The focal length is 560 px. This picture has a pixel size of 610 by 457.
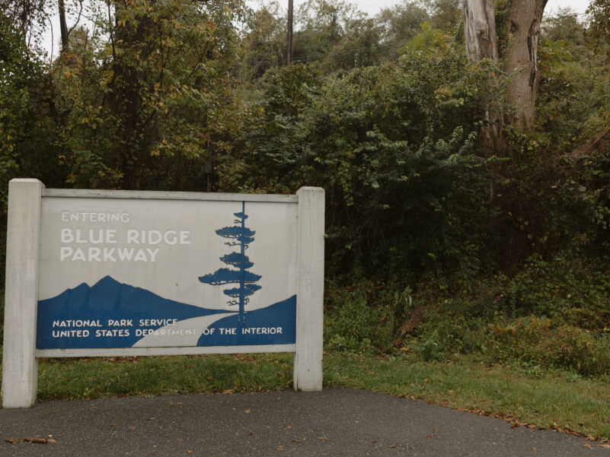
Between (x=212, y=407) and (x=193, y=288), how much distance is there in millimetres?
1262

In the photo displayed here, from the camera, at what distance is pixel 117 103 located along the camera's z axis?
11543mm

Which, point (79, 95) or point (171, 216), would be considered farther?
point (79, 95)

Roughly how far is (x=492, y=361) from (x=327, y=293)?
163 inches

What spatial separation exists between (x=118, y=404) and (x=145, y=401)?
0.27m

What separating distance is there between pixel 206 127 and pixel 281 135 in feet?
5.76

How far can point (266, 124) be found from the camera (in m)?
13.1

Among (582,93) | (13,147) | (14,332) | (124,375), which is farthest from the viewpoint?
(582,93)

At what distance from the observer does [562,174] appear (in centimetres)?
1140

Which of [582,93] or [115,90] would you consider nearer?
[115,90]

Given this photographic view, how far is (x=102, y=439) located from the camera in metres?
4.59

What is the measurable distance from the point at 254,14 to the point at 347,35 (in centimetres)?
2371

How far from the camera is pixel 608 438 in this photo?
4914mm

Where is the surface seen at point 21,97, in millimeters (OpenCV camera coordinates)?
(-5255, -2430, 10238)

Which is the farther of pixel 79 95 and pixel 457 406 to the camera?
pixel 79 95

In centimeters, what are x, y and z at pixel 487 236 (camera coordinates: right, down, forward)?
(398, 18, 1224)

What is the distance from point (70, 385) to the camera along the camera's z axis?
6.12m

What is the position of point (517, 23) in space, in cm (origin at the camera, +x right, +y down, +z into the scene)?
(523, -505, 1388)

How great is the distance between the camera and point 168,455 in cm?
433

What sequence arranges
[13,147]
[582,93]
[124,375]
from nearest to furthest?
[124,375] → [13,147] → [582,93]

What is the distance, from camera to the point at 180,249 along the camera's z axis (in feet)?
19.7

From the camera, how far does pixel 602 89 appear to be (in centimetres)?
1472

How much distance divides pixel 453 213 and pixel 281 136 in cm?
403
